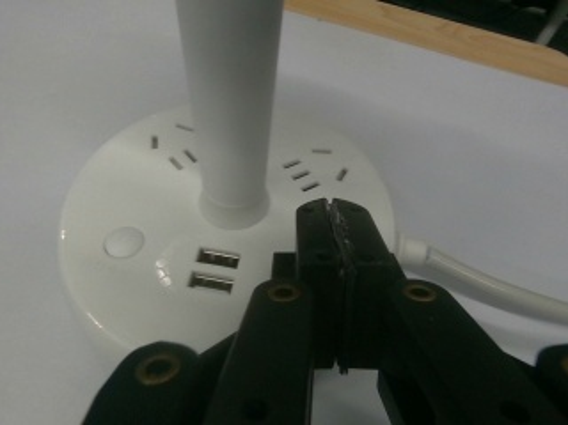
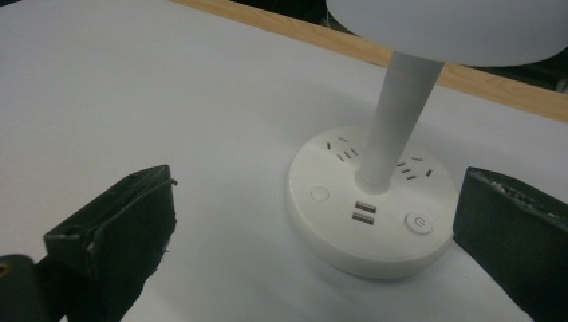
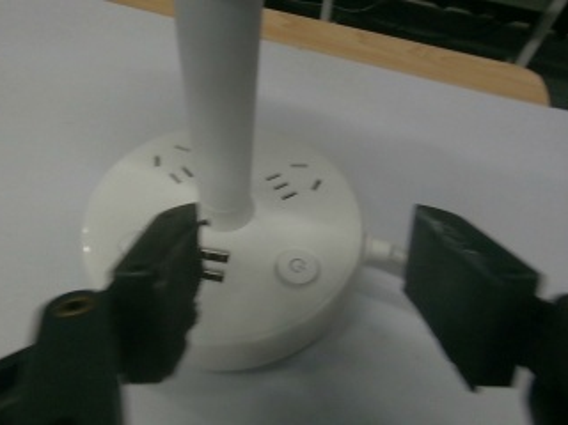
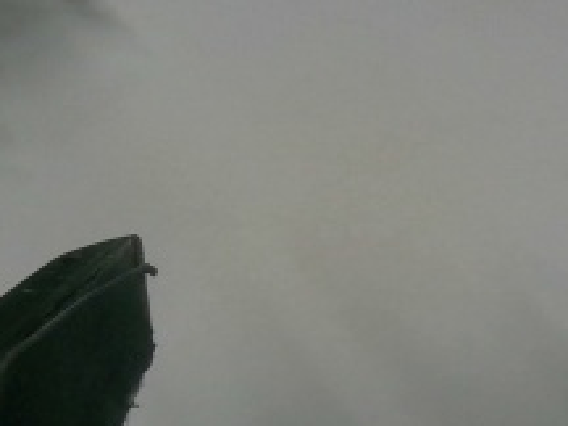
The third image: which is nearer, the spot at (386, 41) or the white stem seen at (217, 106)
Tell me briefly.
the white stem seen at (217, 106)
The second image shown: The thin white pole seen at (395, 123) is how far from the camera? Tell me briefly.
Somewhere near 15.5 centimetres.
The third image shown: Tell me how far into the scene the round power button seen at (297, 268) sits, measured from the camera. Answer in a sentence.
It's roughly 14.7 centimetres from the lens.
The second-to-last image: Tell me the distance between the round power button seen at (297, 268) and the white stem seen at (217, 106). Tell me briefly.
Just about 6.7 centimetres.
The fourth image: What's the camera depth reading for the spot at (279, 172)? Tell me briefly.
Depth: 26.3 centimetres.
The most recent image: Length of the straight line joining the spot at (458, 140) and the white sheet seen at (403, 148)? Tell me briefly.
About 2.7 centimetres apart.
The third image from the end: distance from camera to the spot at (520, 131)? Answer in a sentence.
It's about 28.1 centimetres away.
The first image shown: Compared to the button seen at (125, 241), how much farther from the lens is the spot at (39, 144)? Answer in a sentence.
The spot at (39, 144) is farther by 6.0 centimetres.
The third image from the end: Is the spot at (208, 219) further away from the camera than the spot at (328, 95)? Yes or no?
no
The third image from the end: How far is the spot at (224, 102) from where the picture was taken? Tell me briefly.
Roughly 30.5 centimetres from the viewpoint.
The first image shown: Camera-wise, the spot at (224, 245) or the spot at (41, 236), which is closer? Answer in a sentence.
The spot at (224, 245) is closer.
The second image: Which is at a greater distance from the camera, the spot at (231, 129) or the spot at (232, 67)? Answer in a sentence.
The spot at (232, 67) is the farther one.
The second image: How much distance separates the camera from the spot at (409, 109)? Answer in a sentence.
The camera is 14.7 centimetres from the spot at (409, 109).
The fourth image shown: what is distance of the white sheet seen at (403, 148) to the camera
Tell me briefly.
Maybe 26.5 centimetres.
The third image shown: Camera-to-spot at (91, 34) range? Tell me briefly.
29.6 centimetres.
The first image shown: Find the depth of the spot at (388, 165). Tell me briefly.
Roughly 19.8 centimetres from the viewpoint.
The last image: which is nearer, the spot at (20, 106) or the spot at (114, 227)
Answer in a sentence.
It's the spot at (114, 227).
